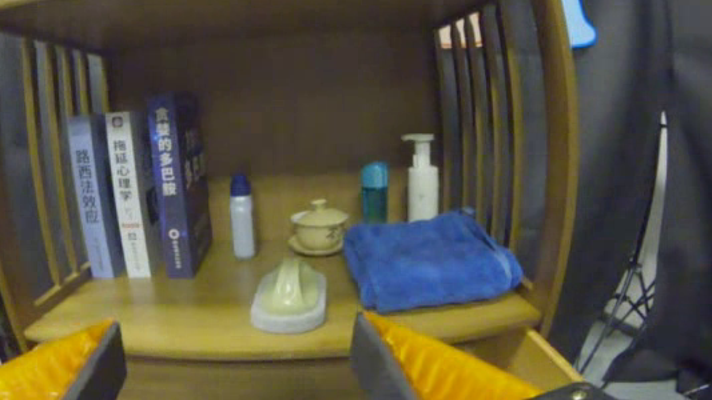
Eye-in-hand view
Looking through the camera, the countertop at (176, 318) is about 0.418 m away.
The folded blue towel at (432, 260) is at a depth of 0.453 m.
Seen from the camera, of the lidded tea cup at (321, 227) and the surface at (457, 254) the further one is the lidded tea cup at (321, 227).
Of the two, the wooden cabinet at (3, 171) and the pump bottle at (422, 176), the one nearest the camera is the wooden cabinet.
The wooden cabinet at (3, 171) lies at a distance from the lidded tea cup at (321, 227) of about 0.399 m.
